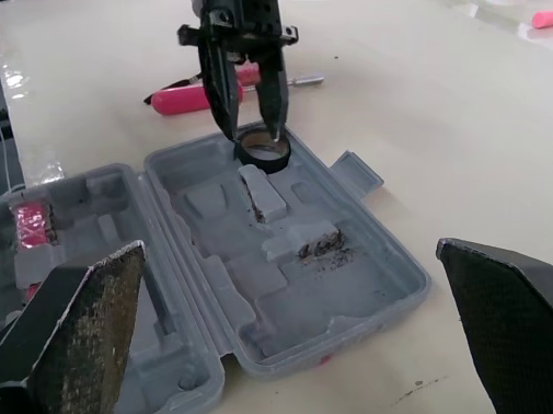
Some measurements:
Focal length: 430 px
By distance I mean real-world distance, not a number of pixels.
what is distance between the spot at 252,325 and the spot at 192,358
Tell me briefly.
Roughly 1.4 in in a straight line.
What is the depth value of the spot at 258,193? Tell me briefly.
I'd say 11.6 in.
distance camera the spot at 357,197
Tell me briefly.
Close to 11.2 in.
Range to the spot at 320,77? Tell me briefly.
The camera is 16.8 in from the spot at 320,77.
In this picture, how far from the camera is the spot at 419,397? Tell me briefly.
It's about 8.2 in away.
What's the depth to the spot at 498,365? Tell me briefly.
That's 3.1 in.
